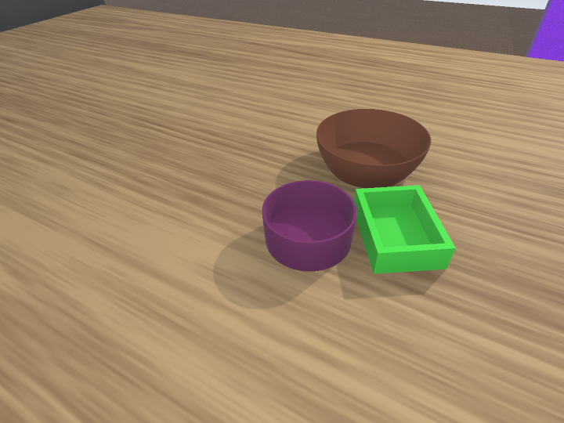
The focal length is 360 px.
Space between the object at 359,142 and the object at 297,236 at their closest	3.2cm
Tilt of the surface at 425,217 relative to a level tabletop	89 deg
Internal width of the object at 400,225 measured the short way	4.3cm
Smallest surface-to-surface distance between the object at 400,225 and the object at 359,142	1.4cm
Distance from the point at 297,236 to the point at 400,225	8.4cm
